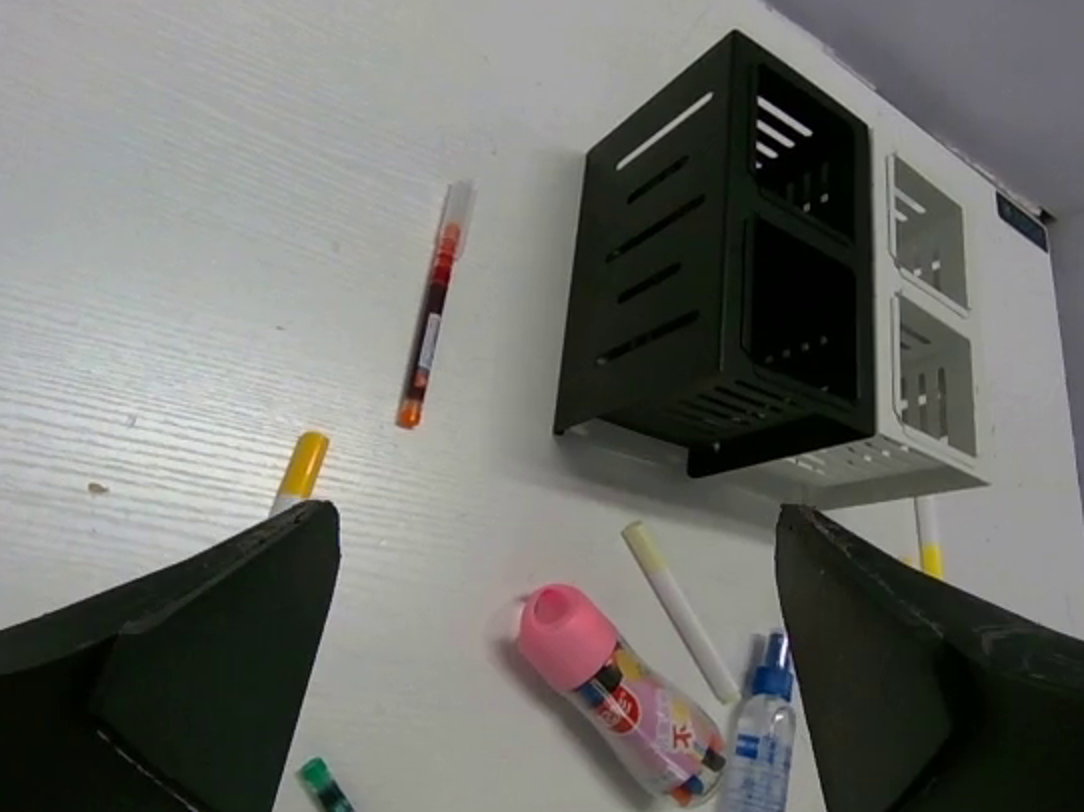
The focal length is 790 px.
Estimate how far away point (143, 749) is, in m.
0.086
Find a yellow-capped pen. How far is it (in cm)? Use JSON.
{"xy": [313, 445], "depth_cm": 35.1}
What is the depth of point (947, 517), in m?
0.644
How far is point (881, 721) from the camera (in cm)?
9.6
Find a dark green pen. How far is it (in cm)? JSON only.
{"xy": [313, 775], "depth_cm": 32.3}
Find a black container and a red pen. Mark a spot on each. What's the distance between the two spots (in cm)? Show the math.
Black container: at (719, 327), depth ≈ 34.1 cm
Red pen: at (461, 197), depth ≈ 43.0 cm
Offset across the image ≈ 15.1 cm
Depth offset = 43.0 − 34.1 = 8.9 cm
Distance = √(offset across the image² + depth offset²) = √(15.1² + 8.9²) = 17.5 cm
